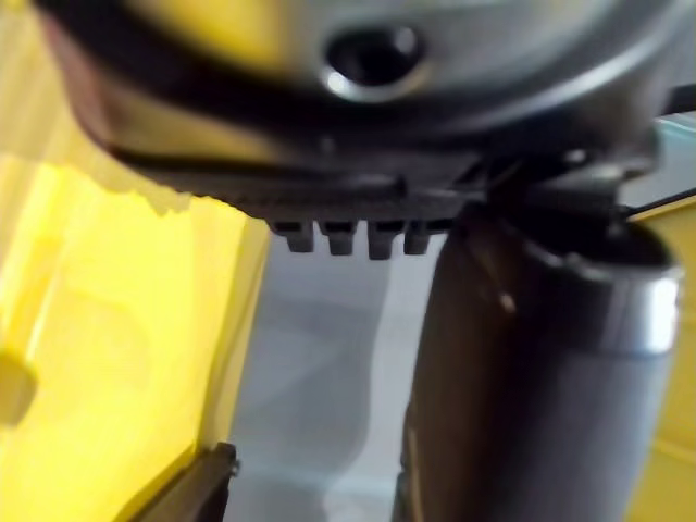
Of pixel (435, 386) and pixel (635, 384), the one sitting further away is pixel (435, 386).
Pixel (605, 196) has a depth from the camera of 4.9 cm.
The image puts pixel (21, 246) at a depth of 11.3 cm.
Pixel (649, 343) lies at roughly 4.1 cm from the camera.
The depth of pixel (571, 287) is 4.1 cm.
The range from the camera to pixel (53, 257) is 12.8 cm.
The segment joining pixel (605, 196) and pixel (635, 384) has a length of 2.7 cm.
